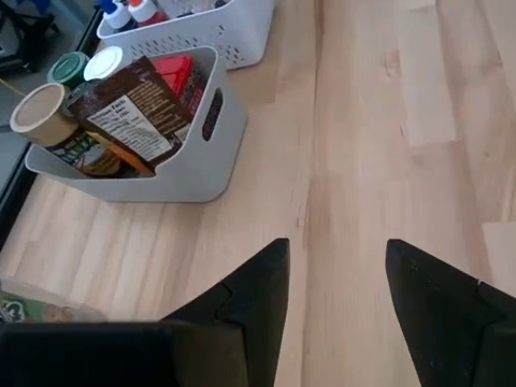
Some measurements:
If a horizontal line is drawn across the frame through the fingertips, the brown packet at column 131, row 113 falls above it.
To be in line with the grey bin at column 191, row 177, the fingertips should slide 5 inches left.
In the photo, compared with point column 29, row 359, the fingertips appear higher.
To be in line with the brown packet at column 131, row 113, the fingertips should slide 6 inches left.
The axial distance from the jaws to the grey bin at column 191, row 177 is 8 inches.
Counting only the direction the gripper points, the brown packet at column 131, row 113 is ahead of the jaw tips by 8 inches.
